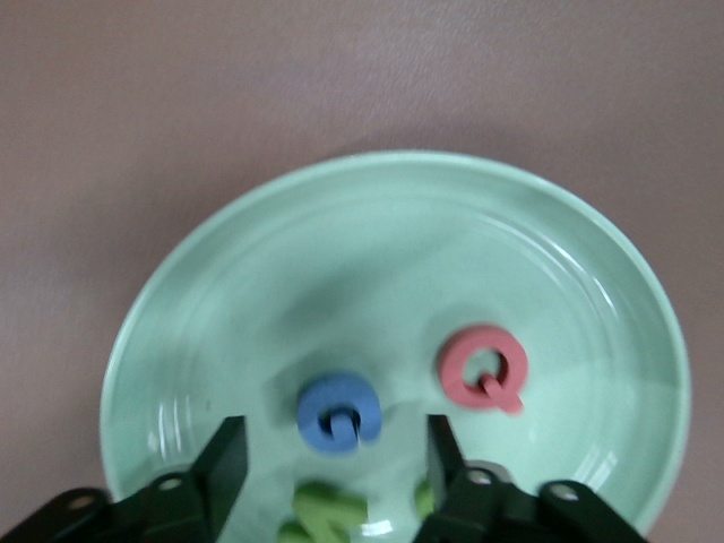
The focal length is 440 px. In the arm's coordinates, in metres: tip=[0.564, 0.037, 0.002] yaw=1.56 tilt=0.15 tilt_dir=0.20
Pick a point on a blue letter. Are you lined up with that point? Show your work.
Blue letter: pixel (338, 413)
Where the gripper would land: (335, 432)
Error right in the image ≈ 0.001 m
Error up in the image ≈ 0.009 m
Image right, in the arm's axes = (cos(yaw), sin(yaw)) = (cos(1.56), sin(1.56)) = (0.011, 1.000)
Image up, in the arm's axes = (-sin(yaw), cos(yaw)) = (-1.000, 0.011)
Move = error right × image right + error up × image up = 0.001 × (0.011, 1.000) + 0.009 × (-1.000, 0.011) = (-0.009, 0.001) m
Goal = tip + move = (0.564, 0.037) + (-0.009, 0.001) = (0.555, 0.038) m
Length of the move = √((-0.009)² + 0.001²) = 0.009 m
Lined up (within 0.02 m)? 0.009 < 0.02, so yes
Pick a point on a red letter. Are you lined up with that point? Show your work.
Red letter: pixel (483, 369)
Where the gripper would land: (335, 432)
Error right in the image ≈ 0.057 m
Error up in the image ≈ 0.022 m
Image right, in the arm's axes = (cos(yaw), sin(yaw)) = (cos(1.56), sin(1.56)) = (0.011, 1.000)
Image up, in the arm's axes = (-sin(yaw), cos(yaw)) = (-1.000, 0.011)
Move = error right × image right + error up × image up = 0.057 × (0.011, 1.000) + 0.022 × (-1.000, 0.011) = (-0.021, 0.057) m
Goal = tip + move = (0.564, 0.037) + (-0.021, 0.057) = (0.543, 0.094) m
Length of the move = √((-0.021)² + 0.057²) = 0.061 m
Lined up (within 0.02 m)? 0.061 ≥ 0.02, so no
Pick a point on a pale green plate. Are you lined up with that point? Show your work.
Pale green plate: pixel (226, 283)
Where the gripper would land: (335, 432)
Error right in the image ≈ -0.036 m
Error up in the image ≈ 0.059 m
Image right, in the arm's axes = (cos(yaw), sin(yaw)) = (cos(1.56), sin(1.56)) = (0.011, 1.000)
Image up, in the arm's axes = (-sin(yaw), cos(yaw)) = (-1.000, 0.011)
Move = error right × image right + error up × image up = -0.036 × (0.011, 1.000) + 0.059 × (-1.000, 0.011) = (-0.059, -0.035) m
Goal = tip + move = (0.564, 0.037) + (-0.059, -0.035) = (0.505, 0.002) m
Length of the move = √((-0.059)² + (-0.035)²) = 0.069 m
Lined up (within 0.02 m)? 0.069 ≥ 0.02, so no
